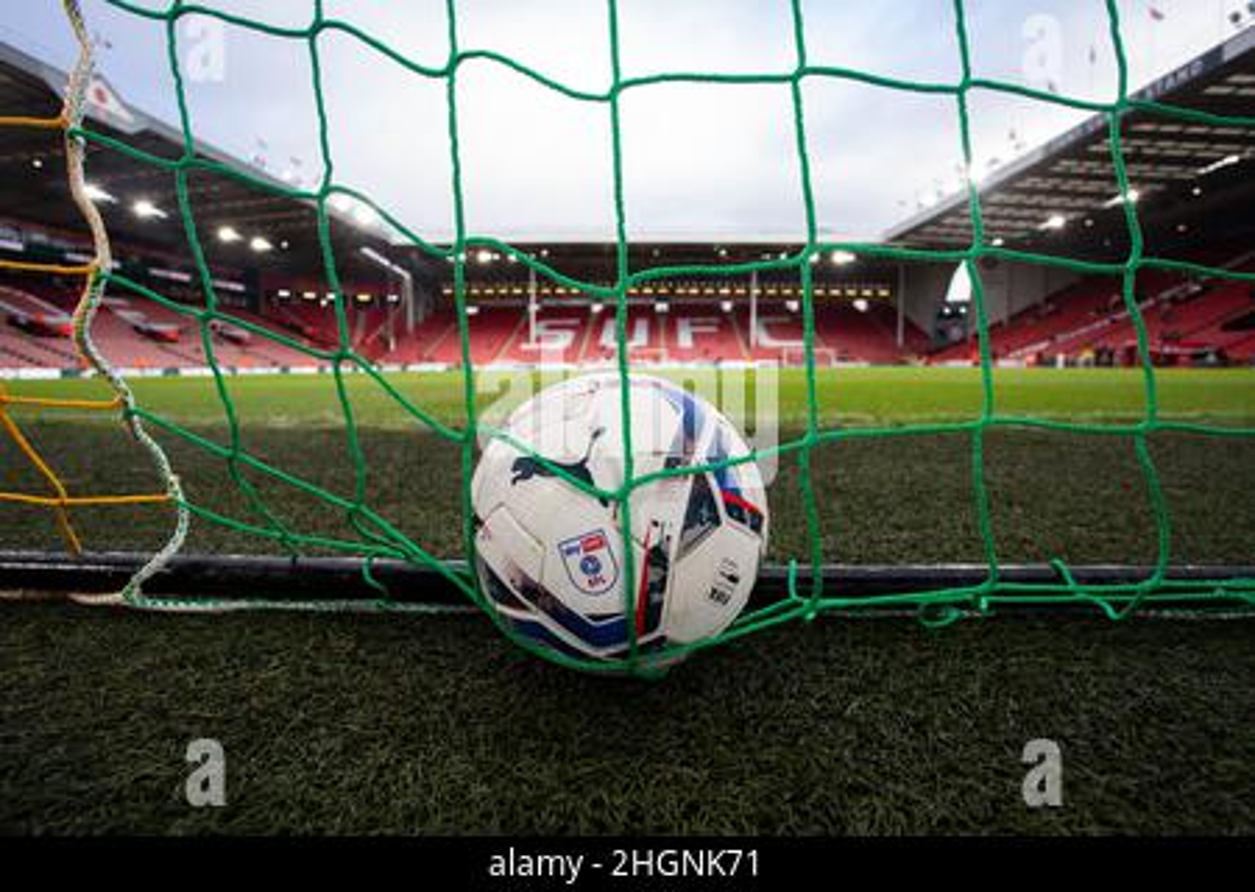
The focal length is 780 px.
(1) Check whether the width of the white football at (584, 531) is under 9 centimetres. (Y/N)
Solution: N
